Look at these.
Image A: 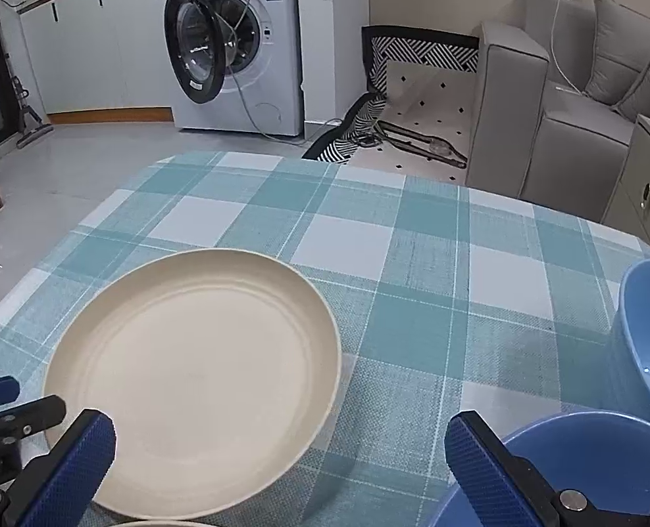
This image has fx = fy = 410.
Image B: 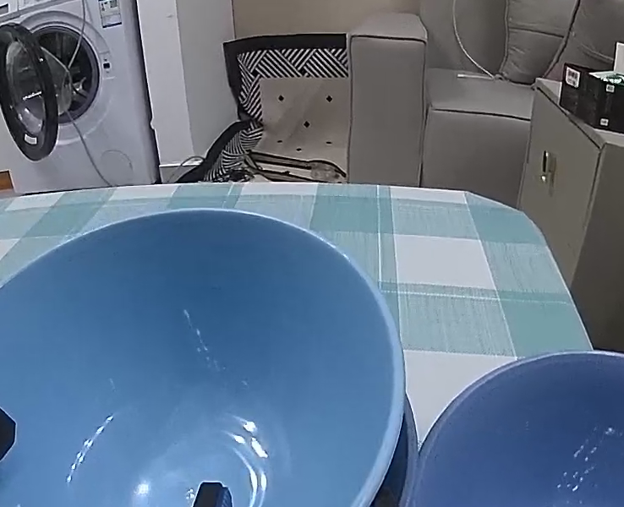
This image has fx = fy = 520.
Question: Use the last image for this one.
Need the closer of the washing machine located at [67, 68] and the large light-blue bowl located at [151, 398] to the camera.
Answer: the large light-blue bowl

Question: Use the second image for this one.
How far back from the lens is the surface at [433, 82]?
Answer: 1.41 metres or so.

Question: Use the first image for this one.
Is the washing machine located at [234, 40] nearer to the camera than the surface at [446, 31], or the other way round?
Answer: The washing machine located at [234, 40] is closer to the camera.

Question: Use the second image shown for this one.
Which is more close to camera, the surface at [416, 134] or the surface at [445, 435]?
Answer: The surface at [445, 435] is in front.

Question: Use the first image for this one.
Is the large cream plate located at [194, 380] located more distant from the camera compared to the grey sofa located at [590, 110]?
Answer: No

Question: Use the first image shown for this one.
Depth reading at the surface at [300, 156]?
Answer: Depth: 1.49 metres.

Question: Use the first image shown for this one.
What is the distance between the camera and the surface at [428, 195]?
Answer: Roughly 0.42 metres.

